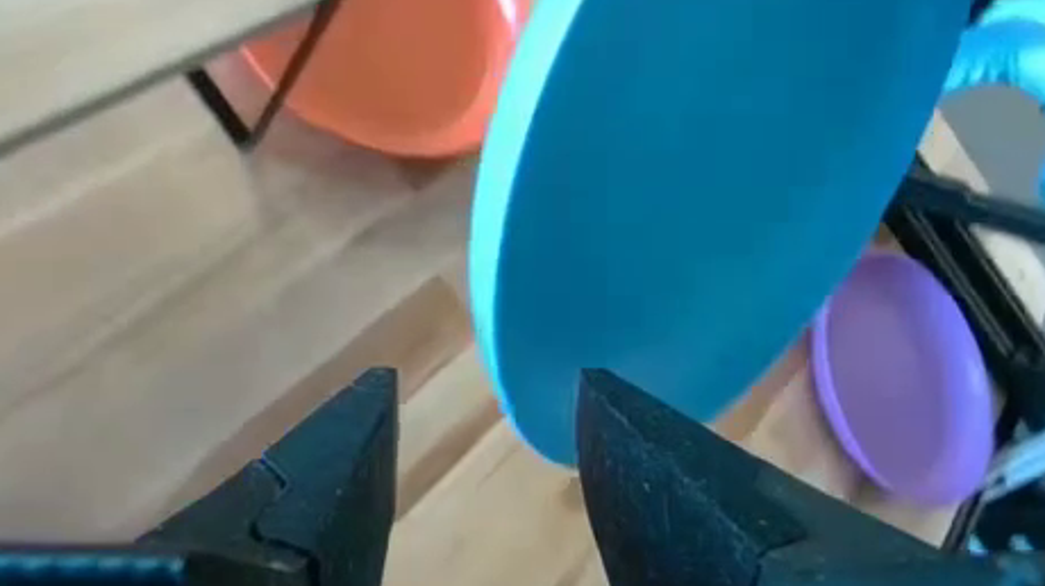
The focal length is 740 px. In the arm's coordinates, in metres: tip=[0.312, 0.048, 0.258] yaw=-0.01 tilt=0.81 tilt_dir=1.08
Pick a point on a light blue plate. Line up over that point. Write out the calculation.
Light blue plate: pixel (725, 78)
Spot straight below the gripper: (193, 496)
Gap right in the picture ≈ 0.087 m
Gap up in the picture ≈ 0.097 m
Picture right, in the arm's axes = (cos(yaw), sin(yaw)) = (cos(-0.01), sin(-0.01)) = (1.000, -0.010)
Picture up, in the arm's axes = (-sin(yaw), cos(yaw)) = (0.010, 1.000)
Move = gap right × picture right + gap up × picture up = 0.087 × (1.000, -0.010) + 0.097 × (0.010, 1.000) = (0.088, 0.096) m
Goal = tip + move = (0.312, 0.048) + (0.088, 0.096) = (0.400, 0.144) m
Length of the move = √(0.088² + 0.096²) = 0.130 m
Lined up to begin with (within 0.02 m)? 0.130 ≥ 0.02, so no
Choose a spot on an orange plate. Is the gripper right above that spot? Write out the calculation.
Orange plate: pixel (396, 87)
Spot straight below the gripper: (193, 496)
Gap right in the picture ≈ 0.089 m
Gap up in the picture ≈ 0.237 m
Picture right, in the arm's axes = (cos(yaw), sin(yaw)) = (cos(-0.01), sin(-0.01)) = (1.000, -0.010)
Picture up, in the arm's axes = (-sin(yaw), cos(yaw)) = (0.010, 1.000)
Move = gap right × picture right + gap up × picture up = 0.089 × (1.000, -0.010) + 0.237 × (0.010, 1.000) = (0.091, 0.236) m
Goal = tip + move = (0.312, 0.048) + (0.091, 0.236) = (0.403, 0.284) m
Length of the move = √(0.091² + 0.236²) = 0.253 m
Lined up (within 0.02 m)? 0.253 ≥ 0.02, so no
